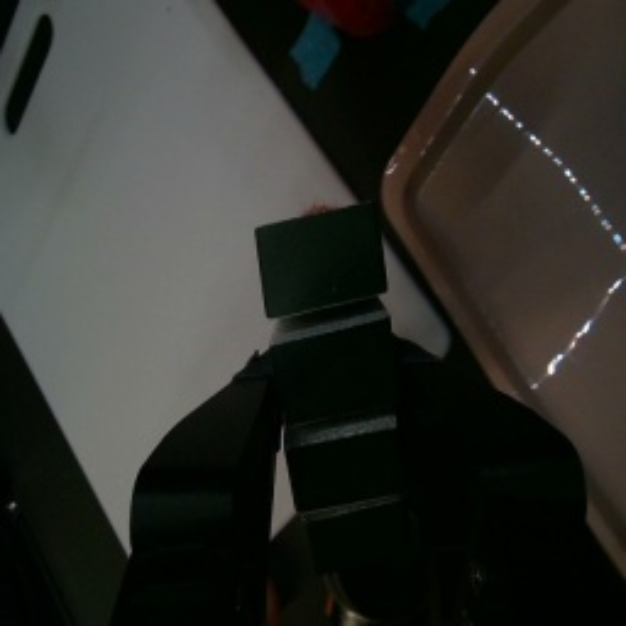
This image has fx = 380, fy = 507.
Guess how far the spot at pixel (201, 174) is from the lens. Give it in inches.
Approximately 11.2 inches.
If you measured straight from the spot at pixel (201, 174) to the spot at pixel (245, 206) with a ruler, what would you get? Give it in inches.
approx 1.7 inches
Tell me the distance from the camera to the spot at pixel (74, 468). Give it in inches.
13.9 inches.
How far is the spot at pixel (451, 150) from where the picture was taken? Give it in inches.
It's roughly 8.3 inches from the lens.
Identify whichever of the spot at pixel (526, 470) and the spot at pixel (566, 123) lies farther from the camera.
My answer is the spot at pixel (566, 123).
Please verify whether the lens is less than 20 inches from the spot at pixel (245, 206). True or false?
true
